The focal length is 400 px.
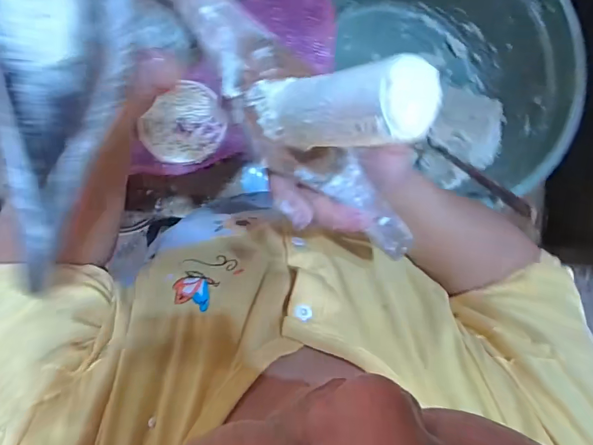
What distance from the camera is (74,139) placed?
0.520ft

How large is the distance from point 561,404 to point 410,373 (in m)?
0.091

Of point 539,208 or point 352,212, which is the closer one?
point 352,212

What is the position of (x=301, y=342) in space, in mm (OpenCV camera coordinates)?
(4, 80, 266)

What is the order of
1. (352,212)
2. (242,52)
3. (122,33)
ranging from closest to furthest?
(122,33), (242,52), (352,212)

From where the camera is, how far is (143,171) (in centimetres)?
40.0

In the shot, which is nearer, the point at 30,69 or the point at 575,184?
the point at 30,69

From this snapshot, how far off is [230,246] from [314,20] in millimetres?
280

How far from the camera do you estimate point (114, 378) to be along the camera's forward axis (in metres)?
0.233

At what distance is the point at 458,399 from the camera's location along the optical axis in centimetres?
23.7

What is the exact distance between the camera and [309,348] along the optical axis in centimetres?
26.3

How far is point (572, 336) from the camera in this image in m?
0.288

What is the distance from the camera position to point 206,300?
11.41 inches

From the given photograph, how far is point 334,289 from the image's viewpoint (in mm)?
304

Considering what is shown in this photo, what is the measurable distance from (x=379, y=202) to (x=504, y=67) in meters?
0.539

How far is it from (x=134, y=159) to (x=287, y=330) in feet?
0.806

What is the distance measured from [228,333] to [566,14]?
619mm

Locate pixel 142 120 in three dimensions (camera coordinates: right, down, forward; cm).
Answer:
(-16.0, -10.5, 41.2)

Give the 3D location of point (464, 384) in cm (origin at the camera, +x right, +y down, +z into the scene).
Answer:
(10.4, 10.0, 24.5)

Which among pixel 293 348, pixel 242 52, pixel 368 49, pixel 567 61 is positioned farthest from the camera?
pixel 368 49

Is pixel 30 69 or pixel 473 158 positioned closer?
pixel 30 69

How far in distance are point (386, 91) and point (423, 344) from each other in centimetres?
18.5

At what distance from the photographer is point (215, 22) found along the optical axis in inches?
7.35
